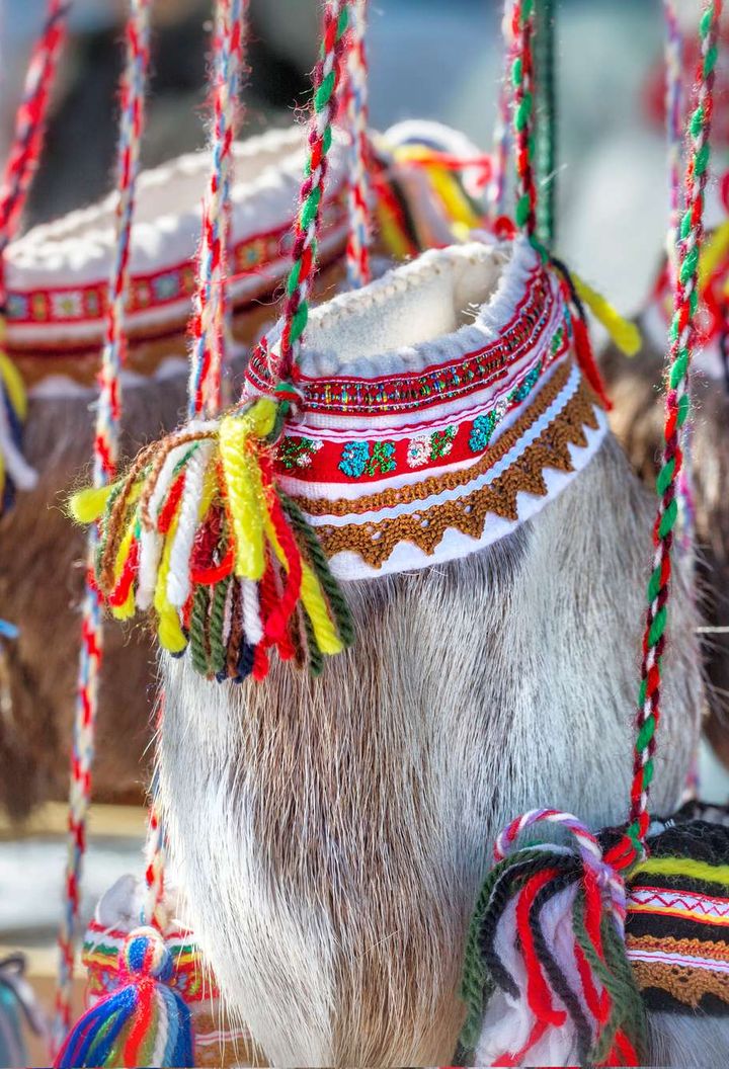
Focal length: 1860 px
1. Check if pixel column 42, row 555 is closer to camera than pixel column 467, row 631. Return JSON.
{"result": false}
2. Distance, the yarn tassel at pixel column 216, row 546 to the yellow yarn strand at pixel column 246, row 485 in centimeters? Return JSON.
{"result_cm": 2.2}
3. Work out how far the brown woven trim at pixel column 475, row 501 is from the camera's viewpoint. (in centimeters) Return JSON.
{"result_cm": 65.0}
